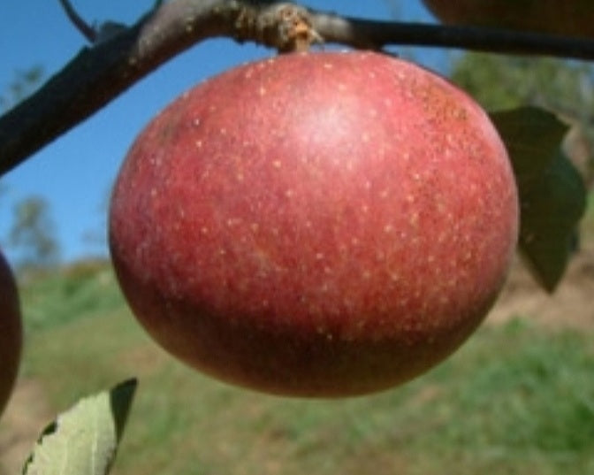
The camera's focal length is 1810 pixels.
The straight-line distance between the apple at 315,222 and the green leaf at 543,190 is 12.3 centimeters.
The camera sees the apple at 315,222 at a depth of 31.7 centimeters.
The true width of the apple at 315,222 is 7.3 centimeters.
